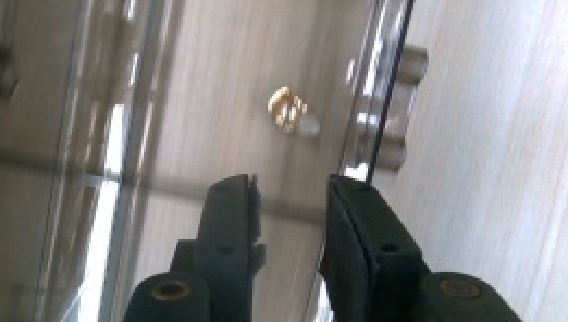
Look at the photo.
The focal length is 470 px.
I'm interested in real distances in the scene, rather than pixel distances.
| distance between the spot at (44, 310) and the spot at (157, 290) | 11 cm. |
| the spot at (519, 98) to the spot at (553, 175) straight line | 3 cm. |
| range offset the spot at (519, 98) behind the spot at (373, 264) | 8 cm. |
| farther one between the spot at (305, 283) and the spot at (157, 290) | The spot at (305, 283). |
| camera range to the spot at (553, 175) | 16 cm. |
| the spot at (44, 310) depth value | 15 cm. |
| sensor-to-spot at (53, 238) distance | 15 cm. |
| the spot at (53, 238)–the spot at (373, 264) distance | 11 cm. |
